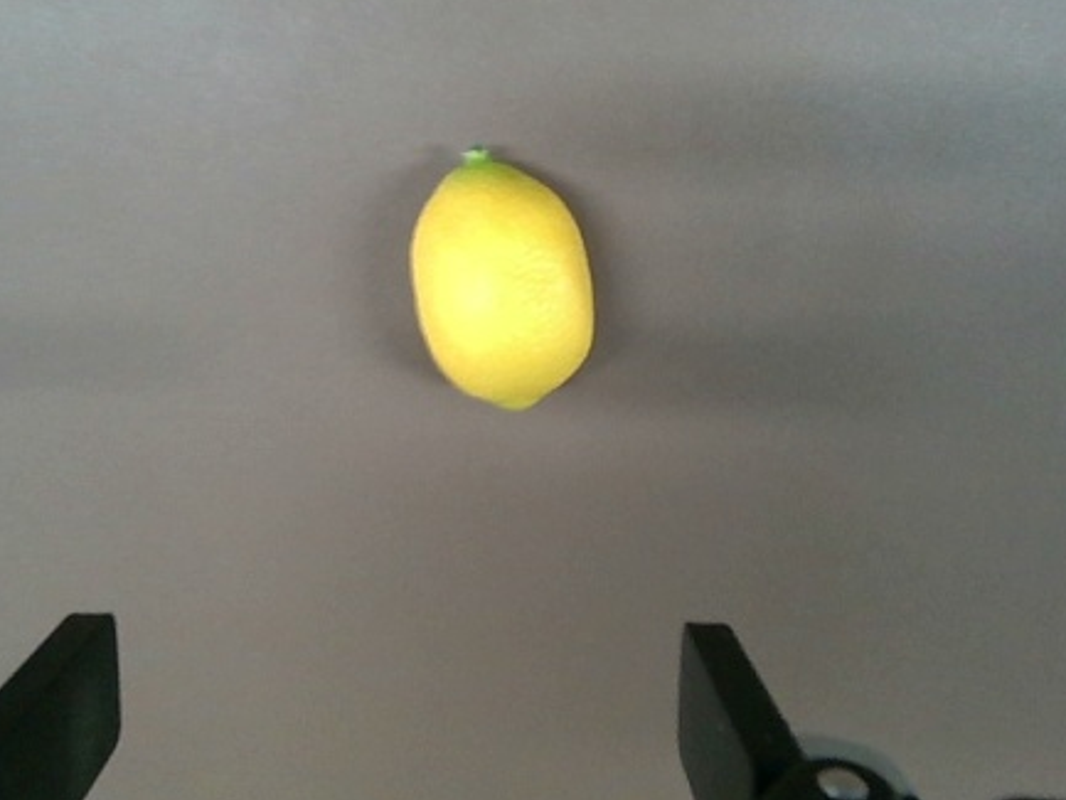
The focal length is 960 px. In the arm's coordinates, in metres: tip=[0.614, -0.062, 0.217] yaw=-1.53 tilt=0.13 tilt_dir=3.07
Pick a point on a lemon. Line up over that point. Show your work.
Lemon: pixel (498, 267)
Spot straight below the gripper: (438, 376)
Gap right in the image ≈ 0.021 m
Gap up in the image ≈ 0.041 m
Image right, in the arm's axes = (cos(yaw), sin(yaw)) = (cos(-1.53), sin(-1.53)) = (0.041, -0.999)
Image up, in the arm's axes = (-sin(yaw), cos(yaw)) = (0.999, 0.041)
Move = gap right × image right + gap up × image up = 0.021 × (0.041, -0.999) + 0.041 × (0.999, 0.041) = (0.042, -0.019) m
New position = tip + move = (0.614, -0.062) + (0.042, -0.019) = (0.656, -0.081) m
Length of the move = √(0.042² + (-0.019)²) = 0.046 m
Lined up already (within 0.02 m)? 0.046 ≥ 0.02, so no
